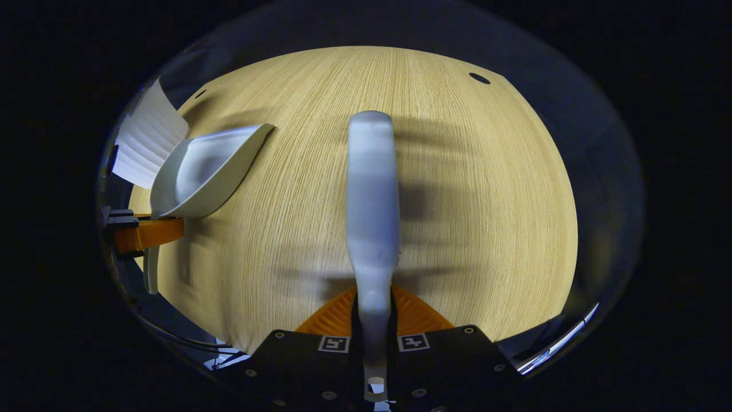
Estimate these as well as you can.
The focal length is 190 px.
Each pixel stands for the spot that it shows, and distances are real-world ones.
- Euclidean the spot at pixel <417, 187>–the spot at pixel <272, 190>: 12.7 cm
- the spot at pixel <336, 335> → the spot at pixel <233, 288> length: 13.4 cm
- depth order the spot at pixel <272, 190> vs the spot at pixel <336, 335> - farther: the spot at pixel <272, 190>
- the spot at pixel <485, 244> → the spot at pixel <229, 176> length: 24.9 cm
